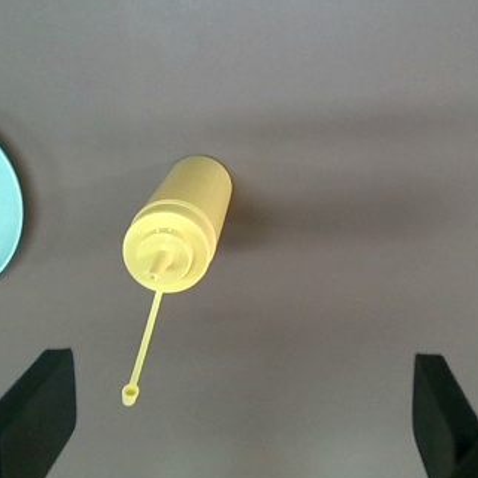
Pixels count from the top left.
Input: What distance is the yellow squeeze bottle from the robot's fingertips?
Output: 23.8 centimetres.
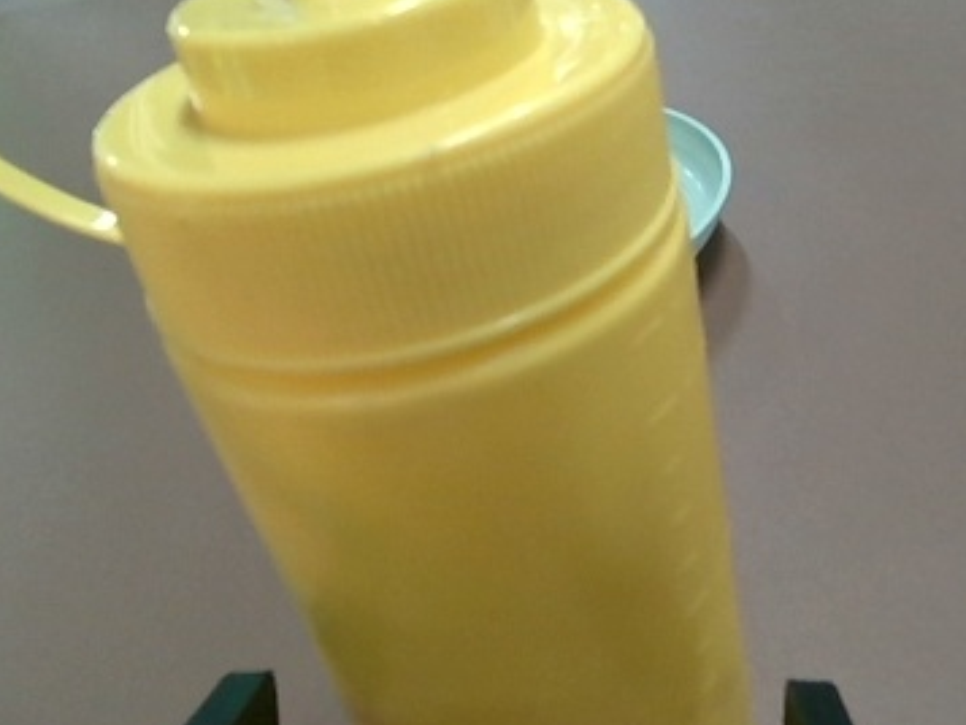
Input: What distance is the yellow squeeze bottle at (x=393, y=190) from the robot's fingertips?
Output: 10.4 centimetres.
